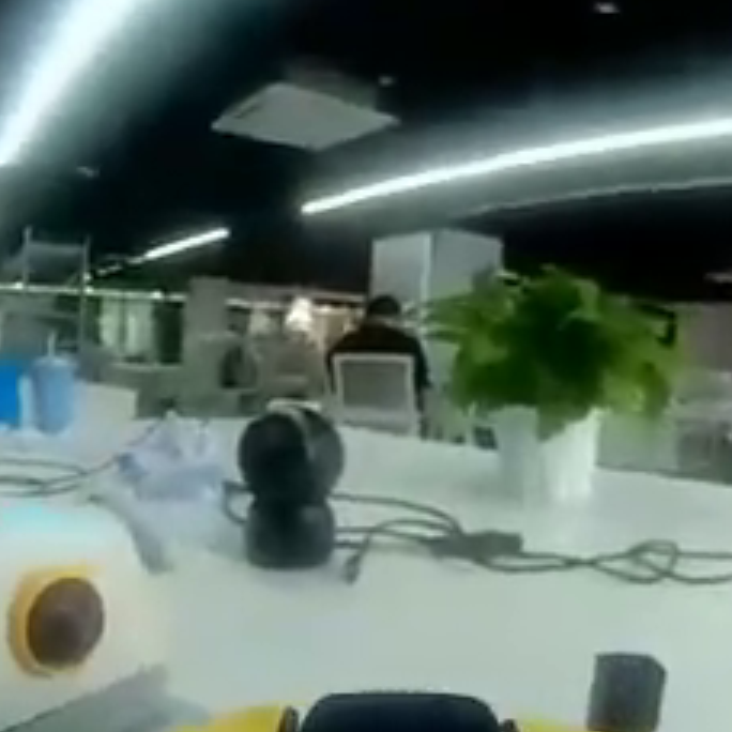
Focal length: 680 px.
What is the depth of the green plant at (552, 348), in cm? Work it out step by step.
Physical size ≈ 29.8 cm
Endpoints: (452, 369), (666, 325)
Size in pixels = √((666 - 452)² + (369 - 325)²) = 218 px
Depth = focal length × physical size / size in pixels = 680 × 29.8 / 218 = 93.0 cm
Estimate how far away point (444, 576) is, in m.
0.587
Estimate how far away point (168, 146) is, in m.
4.653
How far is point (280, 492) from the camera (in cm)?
59.0
